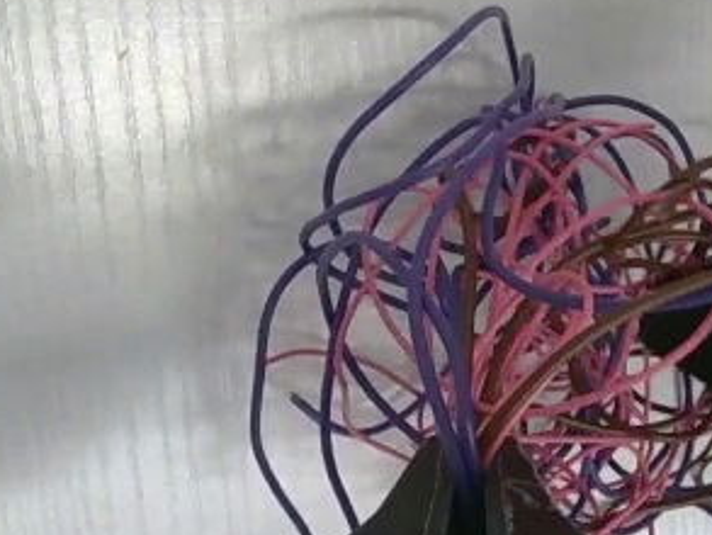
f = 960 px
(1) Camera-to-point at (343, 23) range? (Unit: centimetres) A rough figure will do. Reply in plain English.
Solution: In camera coordinates, the point at (343, 23) has a depth of 19 cm.
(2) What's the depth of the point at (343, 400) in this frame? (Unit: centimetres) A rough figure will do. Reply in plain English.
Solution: The distance between the camera and the point at (343, 400) comes out to 20 cm.
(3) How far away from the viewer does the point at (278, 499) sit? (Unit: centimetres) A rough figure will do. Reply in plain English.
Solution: From where the picture was taken, the point at (278, 499) is about 20 cm away.
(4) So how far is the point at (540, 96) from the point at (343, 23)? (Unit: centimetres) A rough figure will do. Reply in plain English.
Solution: The point at (343, 23) lies at a distance from the point at (540, 96) of about 5 cm.
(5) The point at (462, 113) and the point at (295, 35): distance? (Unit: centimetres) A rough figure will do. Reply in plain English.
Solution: As the crow flies, the point at (462, 113) to the point at (295, 35) is 4 cm.
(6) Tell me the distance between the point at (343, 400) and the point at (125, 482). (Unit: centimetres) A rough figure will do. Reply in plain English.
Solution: As the crow flies, the point at (343, 400) to the point at (125, 482) is 5 cm.
